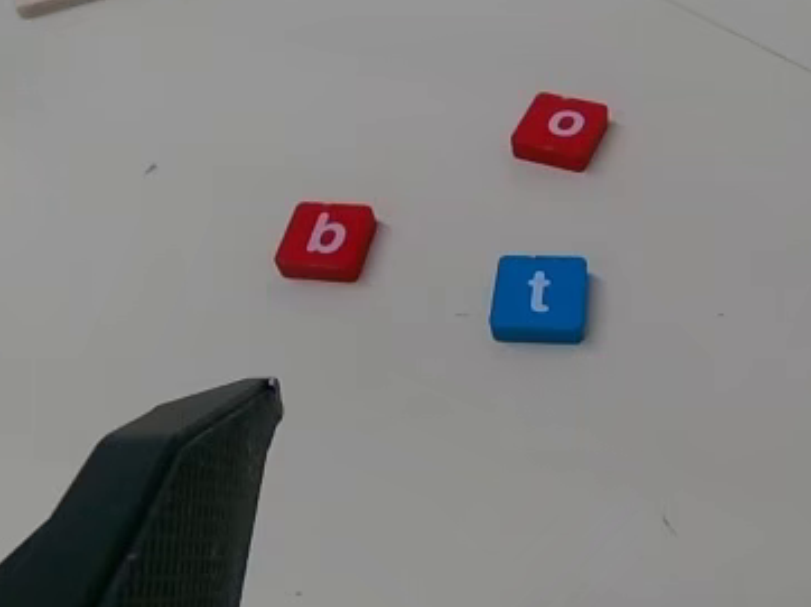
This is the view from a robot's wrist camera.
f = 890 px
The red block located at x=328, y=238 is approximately 3.0 centimetres in width.
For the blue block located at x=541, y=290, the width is 2.9 centimetres.
